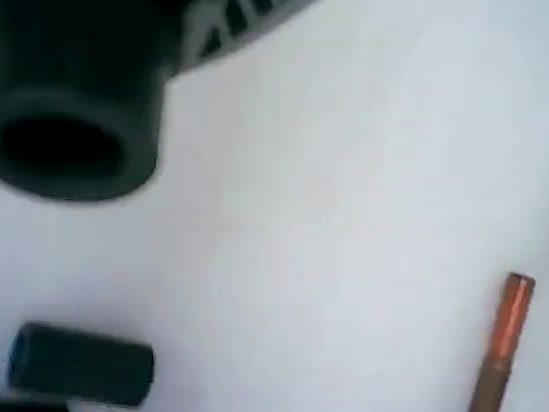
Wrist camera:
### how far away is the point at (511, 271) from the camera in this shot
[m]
About 0.240 m.

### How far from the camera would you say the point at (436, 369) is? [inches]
Roughly 9.4 in from the viewpoint.

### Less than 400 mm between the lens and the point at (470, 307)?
Yes

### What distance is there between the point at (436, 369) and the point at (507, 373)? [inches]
roughly 1.3 in

